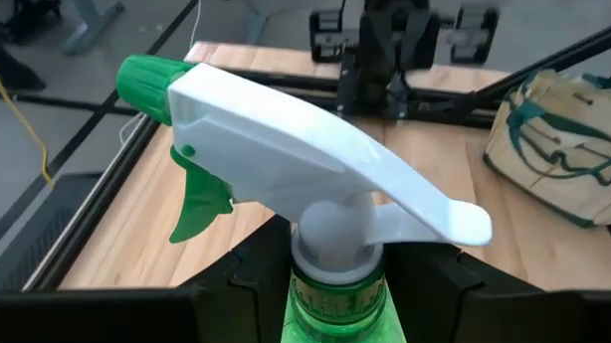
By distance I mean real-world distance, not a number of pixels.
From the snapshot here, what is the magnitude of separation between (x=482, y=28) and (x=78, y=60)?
2594 millimetres

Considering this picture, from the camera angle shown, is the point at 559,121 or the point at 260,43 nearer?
the point at 559,121

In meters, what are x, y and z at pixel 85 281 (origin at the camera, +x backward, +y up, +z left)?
(-0.393, -0.136, 0.271)

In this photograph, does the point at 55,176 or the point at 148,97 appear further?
the point at 55,176

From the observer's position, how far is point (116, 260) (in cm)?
41.1

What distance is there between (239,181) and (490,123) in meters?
0.594

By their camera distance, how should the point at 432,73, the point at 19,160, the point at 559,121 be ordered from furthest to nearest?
the point at 19,160 → the point at 432,73 → the point at 559,121

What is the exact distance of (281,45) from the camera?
2.291 meters

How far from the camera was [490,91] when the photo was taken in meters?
0.514

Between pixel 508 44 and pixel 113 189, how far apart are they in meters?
2.804

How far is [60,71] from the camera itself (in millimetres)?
2090

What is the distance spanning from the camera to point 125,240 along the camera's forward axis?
0.429 m

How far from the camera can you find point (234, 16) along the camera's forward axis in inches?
100.37

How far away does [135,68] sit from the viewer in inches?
3.00

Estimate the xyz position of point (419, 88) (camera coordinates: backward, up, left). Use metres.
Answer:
(-0.606, 0.156, -0.215)

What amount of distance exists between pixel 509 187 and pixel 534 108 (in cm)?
15.1

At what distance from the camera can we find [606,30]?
42.4cm

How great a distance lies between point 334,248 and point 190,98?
0.048 m

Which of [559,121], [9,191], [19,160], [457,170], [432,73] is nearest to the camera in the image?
[559,121]

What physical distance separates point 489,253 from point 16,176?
200.4cm

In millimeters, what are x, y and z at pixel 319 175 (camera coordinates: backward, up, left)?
(-72, -1, -3)

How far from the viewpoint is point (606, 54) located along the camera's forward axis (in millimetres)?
446
